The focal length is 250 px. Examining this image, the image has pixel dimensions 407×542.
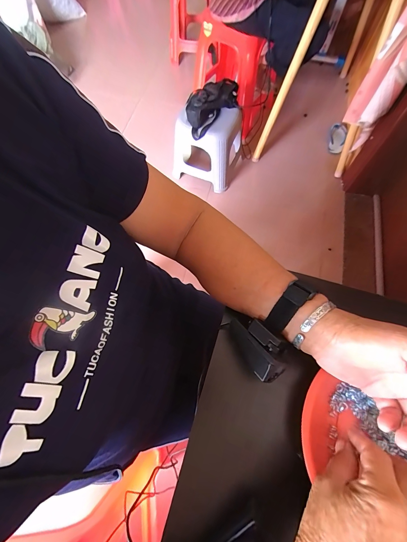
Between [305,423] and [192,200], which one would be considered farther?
[192,200]

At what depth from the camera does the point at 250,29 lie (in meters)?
1.049

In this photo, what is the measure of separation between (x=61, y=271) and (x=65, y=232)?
0.104 feet

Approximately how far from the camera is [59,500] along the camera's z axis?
0.536m

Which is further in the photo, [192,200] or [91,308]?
[192,200]

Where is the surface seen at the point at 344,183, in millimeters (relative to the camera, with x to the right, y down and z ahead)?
(784, -488, 1392)

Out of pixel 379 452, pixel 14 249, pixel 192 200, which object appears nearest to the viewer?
pixel 14 249

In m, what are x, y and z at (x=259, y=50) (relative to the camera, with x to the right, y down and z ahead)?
(0.246, -0.978, 1.104)

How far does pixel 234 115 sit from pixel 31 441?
4.213ft

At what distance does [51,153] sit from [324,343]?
0.904 ft

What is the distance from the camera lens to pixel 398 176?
4.014 ft

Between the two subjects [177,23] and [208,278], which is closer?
[208,278]

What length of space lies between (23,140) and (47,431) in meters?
0.207

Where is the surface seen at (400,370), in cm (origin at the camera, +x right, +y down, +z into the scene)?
(16.0, 8.1, 20.2)

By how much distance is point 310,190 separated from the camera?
5.081ft

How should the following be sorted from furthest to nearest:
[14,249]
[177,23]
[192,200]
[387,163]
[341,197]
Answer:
[177,23] > [341,197] > [387,163] > [192,200] > [14,249]

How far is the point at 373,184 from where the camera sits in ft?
4.281

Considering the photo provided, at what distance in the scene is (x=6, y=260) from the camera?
17.1 cm

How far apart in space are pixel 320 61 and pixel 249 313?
7.557 ft

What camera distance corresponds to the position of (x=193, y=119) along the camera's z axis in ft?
3.483

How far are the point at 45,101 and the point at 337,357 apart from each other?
1.027 ft

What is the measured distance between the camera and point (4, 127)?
6.41 inches

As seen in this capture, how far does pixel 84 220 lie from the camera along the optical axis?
0.693 feet
